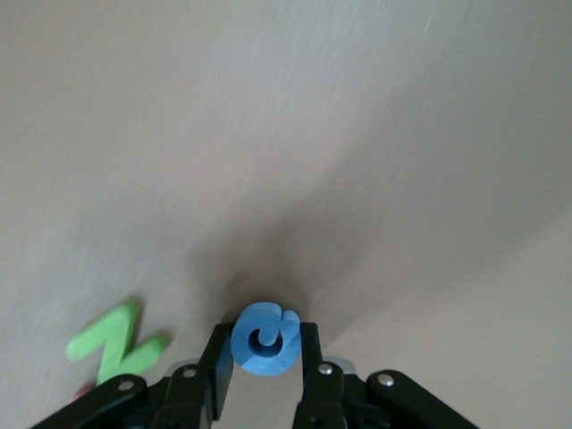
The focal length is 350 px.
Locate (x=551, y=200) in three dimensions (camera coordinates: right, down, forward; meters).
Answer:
(0.121, -0.007, 0.157)

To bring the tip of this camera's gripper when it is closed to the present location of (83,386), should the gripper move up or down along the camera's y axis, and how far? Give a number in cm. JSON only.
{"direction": "down", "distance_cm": 1.9}

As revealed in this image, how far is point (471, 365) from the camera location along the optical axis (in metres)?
0.17

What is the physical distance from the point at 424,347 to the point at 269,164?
11.4 centimetres

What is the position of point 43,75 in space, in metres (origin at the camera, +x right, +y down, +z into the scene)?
(-0.097, -0.055, 0.135)

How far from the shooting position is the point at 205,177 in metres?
0.14

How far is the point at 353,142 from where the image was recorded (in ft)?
0.48

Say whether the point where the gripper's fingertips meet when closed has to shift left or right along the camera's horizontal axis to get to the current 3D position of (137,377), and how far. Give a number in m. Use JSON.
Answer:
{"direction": "left", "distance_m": 0.038}

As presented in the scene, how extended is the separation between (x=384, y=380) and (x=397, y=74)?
11.7cm

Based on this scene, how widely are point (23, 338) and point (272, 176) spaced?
0.13 m

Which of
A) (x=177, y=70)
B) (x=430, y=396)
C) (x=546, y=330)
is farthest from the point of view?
(x=546, y=330)

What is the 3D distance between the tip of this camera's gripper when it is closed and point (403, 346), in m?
0.07

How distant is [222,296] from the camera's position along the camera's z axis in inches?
6.09

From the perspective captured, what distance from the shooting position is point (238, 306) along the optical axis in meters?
0.16

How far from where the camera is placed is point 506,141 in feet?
0.49

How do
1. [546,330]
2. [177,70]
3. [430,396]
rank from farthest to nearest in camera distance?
[546,330], [177,70], [430,396]

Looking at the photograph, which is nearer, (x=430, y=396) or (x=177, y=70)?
(x=430, y=396)

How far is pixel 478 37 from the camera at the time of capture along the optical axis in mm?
143

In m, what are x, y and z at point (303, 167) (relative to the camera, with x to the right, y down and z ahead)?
(0.007, -0.021, 0.147)

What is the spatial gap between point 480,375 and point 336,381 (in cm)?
10.4

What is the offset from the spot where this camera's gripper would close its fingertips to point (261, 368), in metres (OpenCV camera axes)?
(0.000, 0.004, -0.021)

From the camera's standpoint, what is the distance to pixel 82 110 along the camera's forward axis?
0.453 feet

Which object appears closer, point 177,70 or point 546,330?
point 177,70

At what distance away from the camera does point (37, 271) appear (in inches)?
5.83

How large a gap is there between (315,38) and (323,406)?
131mm

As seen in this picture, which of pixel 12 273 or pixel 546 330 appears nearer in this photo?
pixel 12 273

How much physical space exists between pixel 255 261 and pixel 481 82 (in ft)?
0.41
